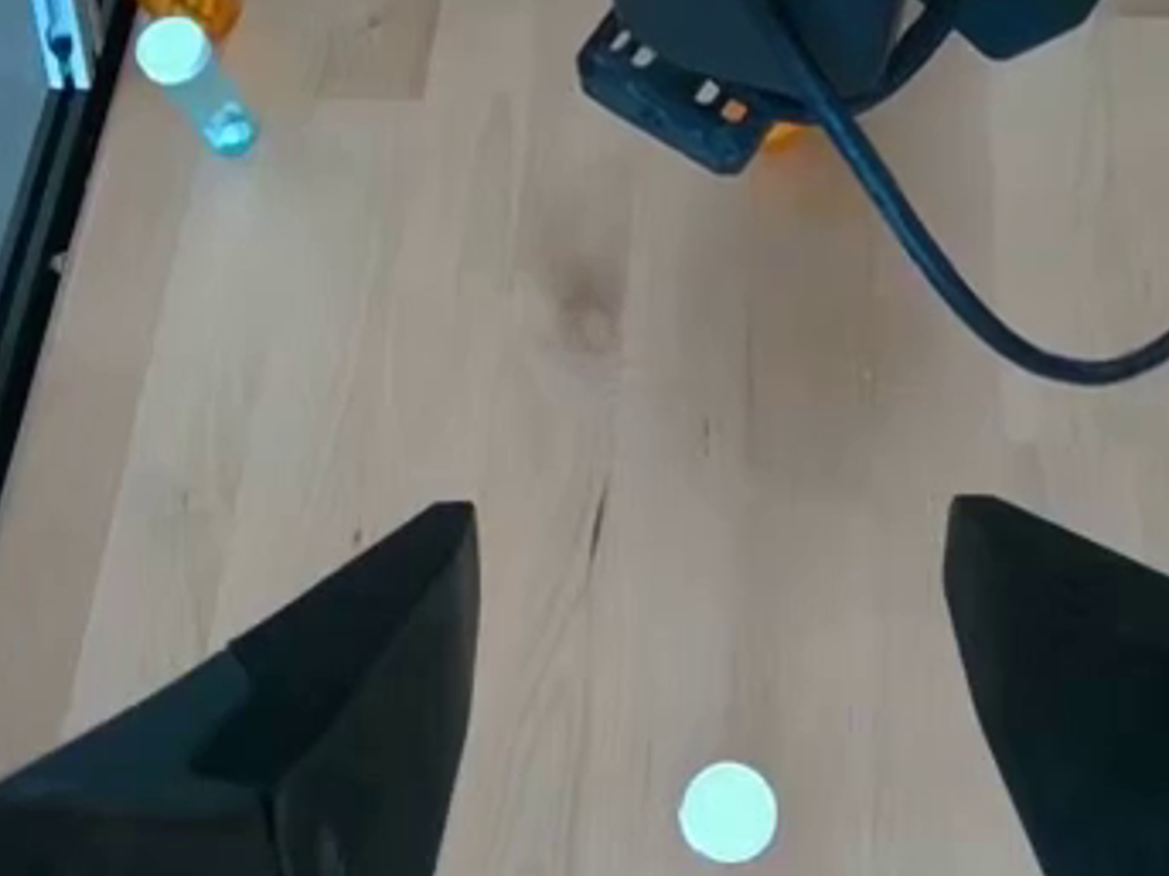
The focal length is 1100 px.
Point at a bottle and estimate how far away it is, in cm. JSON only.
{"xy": [175, 63], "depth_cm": 41.6}
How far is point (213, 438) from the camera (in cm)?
42.8
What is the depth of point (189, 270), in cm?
45.5
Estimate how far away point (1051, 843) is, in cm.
8.8
